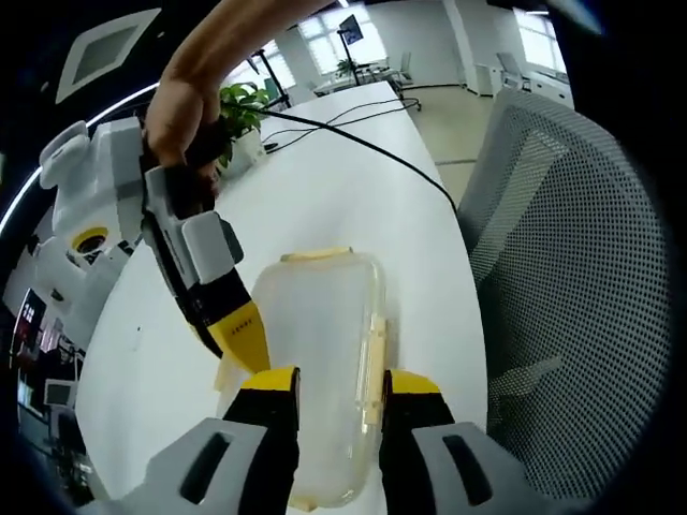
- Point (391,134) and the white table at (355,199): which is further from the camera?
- Point (391,134).
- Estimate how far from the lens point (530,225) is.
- 0.149 meters.
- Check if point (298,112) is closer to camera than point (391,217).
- No.
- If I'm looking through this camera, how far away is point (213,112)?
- 0.114 meters.
